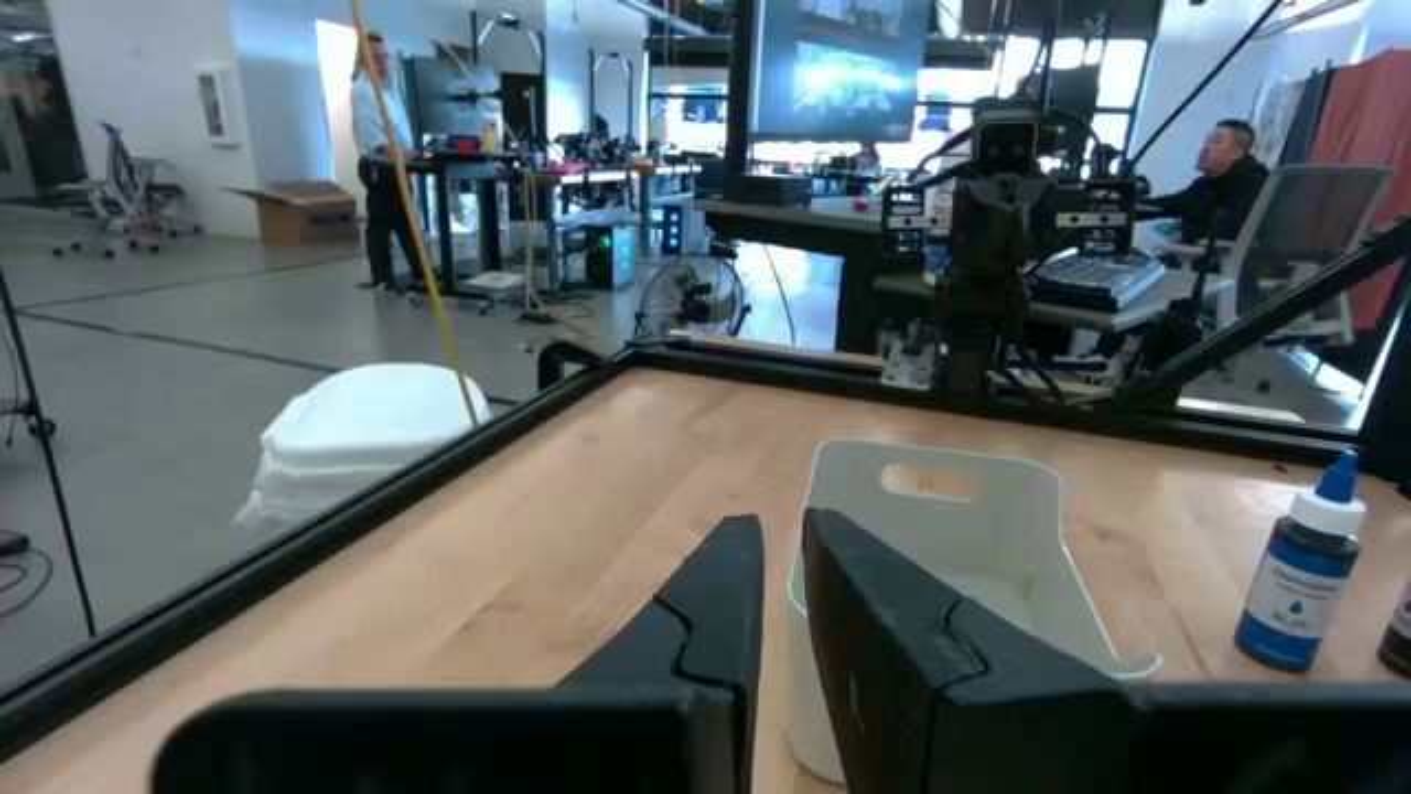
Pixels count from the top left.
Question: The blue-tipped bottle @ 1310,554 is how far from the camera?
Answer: Looks like 0.355 meters.

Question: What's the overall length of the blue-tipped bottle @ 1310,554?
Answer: Somewhere around 0.117 meters.

